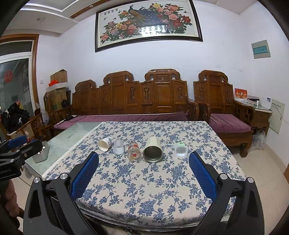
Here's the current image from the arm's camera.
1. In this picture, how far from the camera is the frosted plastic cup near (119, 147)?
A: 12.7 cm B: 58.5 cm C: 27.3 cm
B
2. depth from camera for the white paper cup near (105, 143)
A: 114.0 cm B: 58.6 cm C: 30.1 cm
B
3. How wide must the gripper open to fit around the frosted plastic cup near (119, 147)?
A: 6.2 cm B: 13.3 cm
A
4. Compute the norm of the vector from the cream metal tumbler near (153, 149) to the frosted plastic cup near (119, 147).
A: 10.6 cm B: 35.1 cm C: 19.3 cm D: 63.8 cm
C
